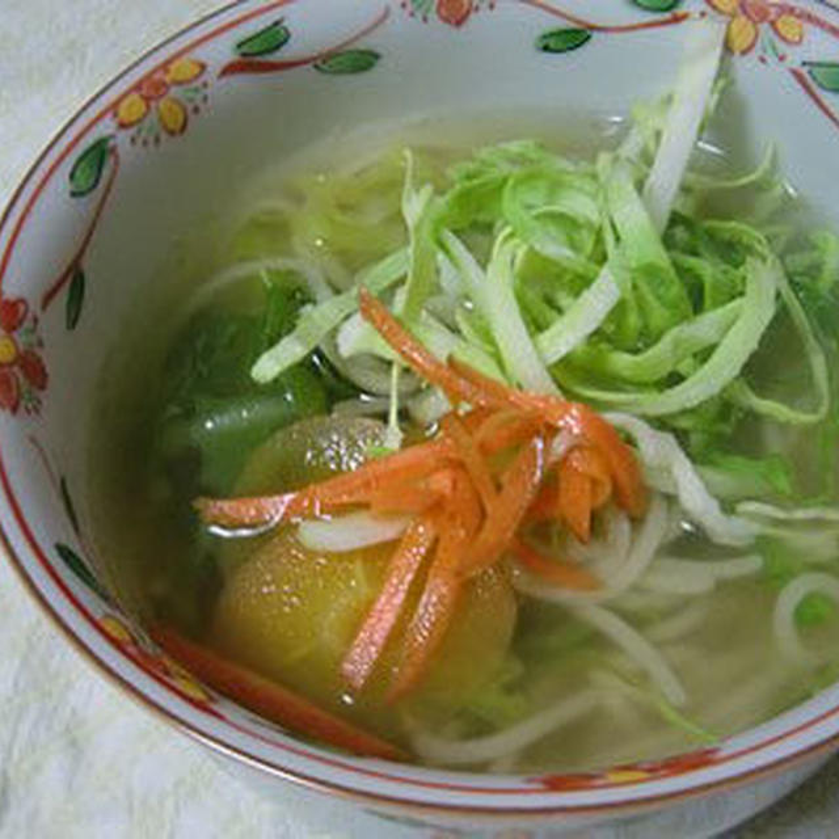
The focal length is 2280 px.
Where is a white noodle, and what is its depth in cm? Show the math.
Location: (505, 736)
Endpoints: (420, 757), (598, 705)
Size in the image = √((598 - 420)² + (757 - 705)²) = 185 px
Physical size ≈ 2.9 cm
Distance = focal length × physical size / size in the image = 2280 × 2.9 / 185 = 35.7 cm
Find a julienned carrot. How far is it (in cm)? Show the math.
Location: (509, 396)
Endpoints: (362, 312), (640, 475)
Size in the image = √((640 - 362)² + (475 - 312)²) = 322 px
Physical size ≈ 5.2 cm
Distance = focal length × physical size / size in the image = 2280 × 5.2 / 322 = 36.8 cm
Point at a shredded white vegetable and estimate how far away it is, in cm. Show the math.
Location: (683, 117)
Endpoints: (657, 230), (712, 17)
Size in the image = √((712 - 657)² + (230 - 17)²) = 220 px
Physical size ≈ 4.0 cm
Distance = focal length × physical size / size in the image = 2280 × 4.0 / 220 = 41.5 cm
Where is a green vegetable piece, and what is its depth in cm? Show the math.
Location: (240, 425)
Endpoints: (171, 459), (321, 384)
Size in the image = √((321 - 171)² + (459 - 384)²) = 168 px
Physical size ≈ 2.9 cm
Distance = focal length × physical size / size in the image = 2280 × 2.9 / 168 = 39.4 cm
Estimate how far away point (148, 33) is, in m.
0.499
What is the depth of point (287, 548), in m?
0.363
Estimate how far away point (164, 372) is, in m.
0.401
